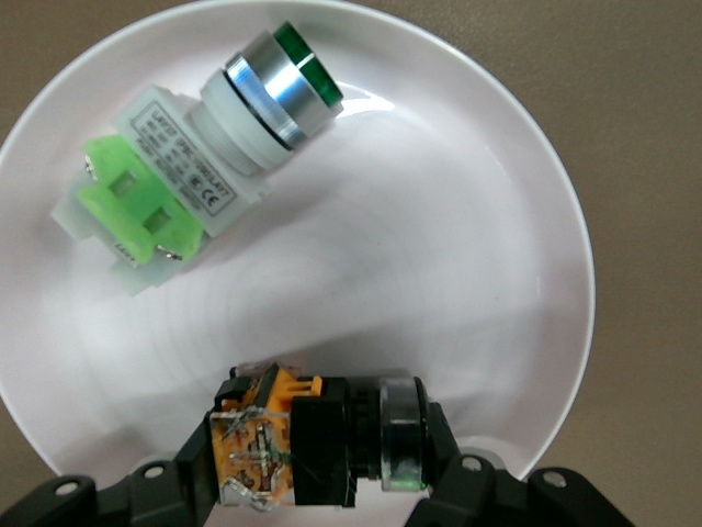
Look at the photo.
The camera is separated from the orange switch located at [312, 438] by 13 cm.
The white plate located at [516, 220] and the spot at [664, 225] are 5 cm apart.
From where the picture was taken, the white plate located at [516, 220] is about 13 cm away.
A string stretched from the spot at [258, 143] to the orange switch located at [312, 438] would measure 9 cm.
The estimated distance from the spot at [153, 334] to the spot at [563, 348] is 14 cm.
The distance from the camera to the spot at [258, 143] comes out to 11 cm.
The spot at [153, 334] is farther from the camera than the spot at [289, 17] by 4 cm.
